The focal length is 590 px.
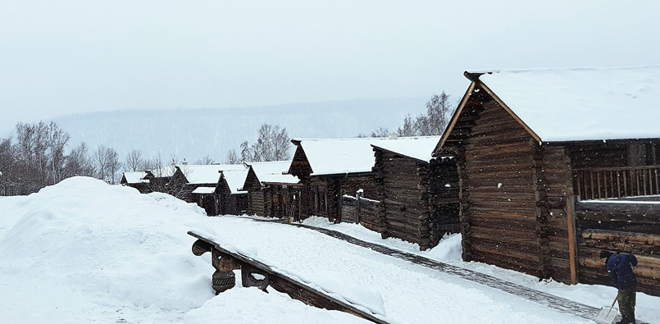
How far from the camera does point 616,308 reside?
1117 cm

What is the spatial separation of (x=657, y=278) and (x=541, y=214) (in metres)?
3.42

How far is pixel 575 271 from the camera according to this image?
14.1 m

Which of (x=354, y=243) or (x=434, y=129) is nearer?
(x=354, y=243)

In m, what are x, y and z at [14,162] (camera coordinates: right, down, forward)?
(-35.27, 0.11, 63.45)

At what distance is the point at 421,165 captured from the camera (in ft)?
74.5

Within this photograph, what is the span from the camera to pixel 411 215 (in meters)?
23.6

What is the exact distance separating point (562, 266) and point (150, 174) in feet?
178

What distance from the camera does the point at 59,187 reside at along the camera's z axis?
1640cm

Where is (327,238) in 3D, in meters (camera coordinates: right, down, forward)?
(-0.14, 3.35, 26.12)

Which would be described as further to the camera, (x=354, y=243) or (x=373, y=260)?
(x=354, y=243)

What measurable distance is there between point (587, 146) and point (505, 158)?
8.09 feet

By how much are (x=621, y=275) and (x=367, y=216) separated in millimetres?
19027

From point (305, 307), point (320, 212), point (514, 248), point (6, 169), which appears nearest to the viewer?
point (305, 307)

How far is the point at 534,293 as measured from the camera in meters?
13.8

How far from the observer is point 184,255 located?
11.2 m

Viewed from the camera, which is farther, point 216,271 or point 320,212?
point 320,212

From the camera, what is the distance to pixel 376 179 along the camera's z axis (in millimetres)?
27131

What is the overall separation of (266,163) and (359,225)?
2115 cm

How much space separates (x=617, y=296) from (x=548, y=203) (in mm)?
4251

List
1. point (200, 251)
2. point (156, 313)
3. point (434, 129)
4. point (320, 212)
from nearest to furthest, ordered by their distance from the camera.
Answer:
point (156, 313) → point (200, 251) → point (320, 212) → point (434, 129)

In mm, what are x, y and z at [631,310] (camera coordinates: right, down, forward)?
(5305, 2615, 10935)

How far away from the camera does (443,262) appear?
754 inches
